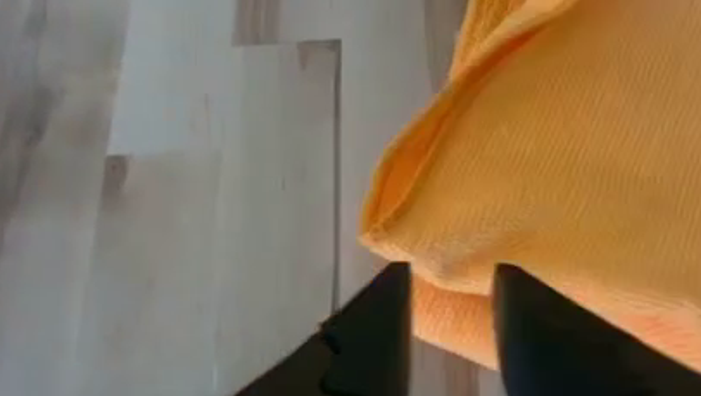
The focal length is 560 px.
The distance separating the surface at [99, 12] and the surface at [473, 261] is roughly 184 mm.
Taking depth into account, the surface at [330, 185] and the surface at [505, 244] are 66 mm apart.
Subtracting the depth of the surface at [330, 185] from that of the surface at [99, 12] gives 39 mm.
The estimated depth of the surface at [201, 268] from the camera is 195 mm.
